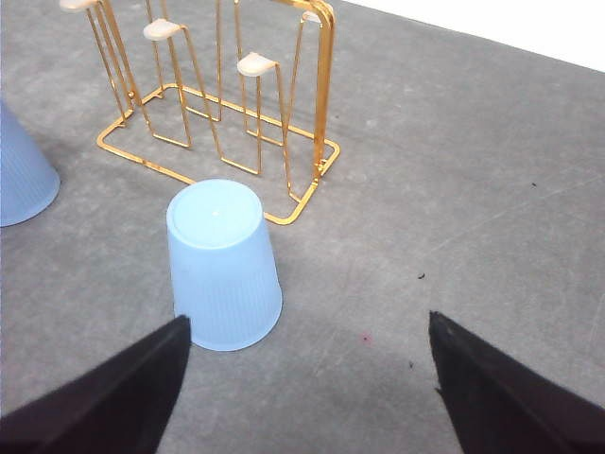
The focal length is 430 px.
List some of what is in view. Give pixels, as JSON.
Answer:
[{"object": "rack", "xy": [214, 113]}]

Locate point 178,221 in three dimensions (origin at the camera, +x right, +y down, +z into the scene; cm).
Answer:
(-7.7, -0.2, 25.0)

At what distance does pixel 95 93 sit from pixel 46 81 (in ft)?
0.21

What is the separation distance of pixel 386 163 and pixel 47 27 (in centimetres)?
49.7

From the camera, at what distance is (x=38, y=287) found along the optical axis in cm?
33.6

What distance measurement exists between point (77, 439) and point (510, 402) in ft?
0.26

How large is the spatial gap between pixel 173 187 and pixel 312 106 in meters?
0.20

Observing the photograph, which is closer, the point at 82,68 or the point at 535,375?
the point at 535,375

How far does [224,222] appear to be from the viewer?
25.3 centimetres

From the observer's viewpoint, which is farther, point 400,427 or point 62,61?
point 62,61

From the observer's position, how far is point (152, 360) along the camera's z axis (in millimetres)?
98

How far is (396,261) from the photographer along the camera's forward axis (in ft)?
1.23

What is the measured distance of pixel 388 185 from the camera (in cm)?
43.2

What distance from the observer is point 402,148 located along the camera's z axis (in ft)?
1.54

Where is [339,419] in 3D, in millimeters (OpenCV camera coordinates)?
(20, 130, 289)

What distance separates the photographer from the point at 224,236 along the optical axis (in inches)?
9.73

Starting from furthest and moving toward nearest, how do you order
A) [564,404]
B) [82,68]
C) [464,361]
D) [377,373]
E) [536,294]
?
[82,68]
[536,294]
[377,373]
[464,361]
[564,404]

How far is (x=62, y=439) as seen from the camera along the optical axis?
0.07 m
